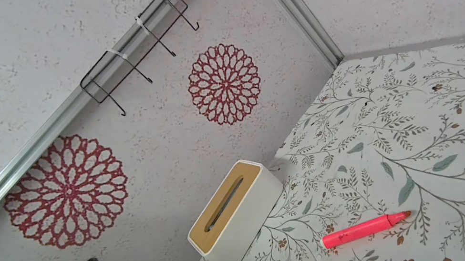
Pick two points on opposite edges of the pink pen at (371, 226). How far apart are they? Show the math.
Real size ~ 11.6 cm
Edges: (323, 244), (411, 213)
Size in the image = sqrt((411 - 323)**2 + (244 - 213)**2) = 93 px
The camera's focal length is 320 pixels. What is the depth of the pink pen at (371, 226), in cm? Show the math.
Depth = focal length * real size / size in the image = 320 * 11.6 / 93 = 39.9 cm
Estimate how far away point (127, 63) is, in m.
0.615
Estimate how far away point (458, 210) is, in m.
0.334
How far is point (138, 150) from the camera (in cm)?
66.4
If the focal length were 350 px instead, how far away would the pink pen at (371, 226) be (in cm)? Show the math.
Depth = focal length * real size / size in the image = 350 * 11.6 / 93 = 43.7 cm
